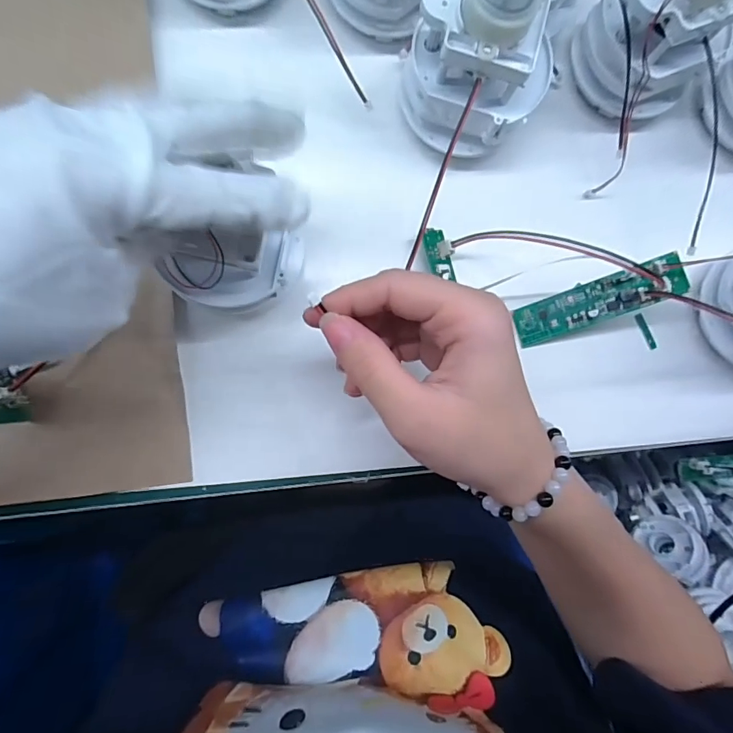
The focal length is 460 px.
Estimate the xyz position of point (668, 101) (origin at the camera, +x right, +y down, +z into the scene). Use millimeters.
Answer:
(172, -151, 265)

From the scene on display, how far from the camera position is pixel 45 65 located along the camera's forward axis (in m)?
0.33

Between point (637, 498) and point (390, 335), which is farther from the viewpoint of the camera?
point (637, 498)

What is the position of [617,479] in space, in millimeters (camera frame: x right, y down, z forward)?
(321, 145, 588)

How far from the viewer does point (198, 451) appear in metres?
0.23

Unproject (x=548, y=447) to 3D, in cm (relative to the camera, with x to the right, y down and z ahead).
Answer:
(7.2, 3.2, 18.2)

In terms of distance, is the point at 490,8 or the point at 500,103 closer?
the point at 490,8

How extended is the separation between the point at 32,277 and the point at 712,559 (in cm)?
70.2

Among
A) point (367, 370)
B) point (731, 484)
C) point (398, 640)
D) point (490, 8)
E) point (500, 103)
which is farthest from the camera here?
point (731, 484)

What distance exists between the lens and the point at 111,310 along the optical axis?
142mm

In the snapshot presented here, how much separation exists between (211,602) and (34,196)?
30.2 centimetres

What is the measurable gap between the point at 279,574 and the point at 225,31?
0.35 metres

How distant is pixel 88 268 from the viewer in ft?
0.42

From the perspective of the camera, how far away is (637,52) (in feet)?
0.75

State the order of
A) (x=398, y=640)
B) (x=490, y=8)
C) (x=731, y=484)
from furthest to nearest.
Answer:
(x=731, y=484) → (x=398, y=640) → (x=490, y=8)

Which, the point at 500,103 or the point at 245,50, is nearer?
the point at 500,103

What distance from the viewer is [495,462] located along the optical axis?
163 mm

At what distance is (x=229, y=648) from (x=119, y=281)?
276mm

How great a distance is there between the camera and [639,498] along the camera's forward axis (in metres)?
0.58

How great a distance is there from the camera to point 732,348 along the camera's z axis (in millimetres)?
253

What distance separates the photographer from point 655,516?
0.56 m

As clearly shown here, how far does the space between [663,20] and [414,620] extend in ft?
1.17

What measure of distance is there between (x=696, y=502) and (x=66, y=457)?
65.2cm
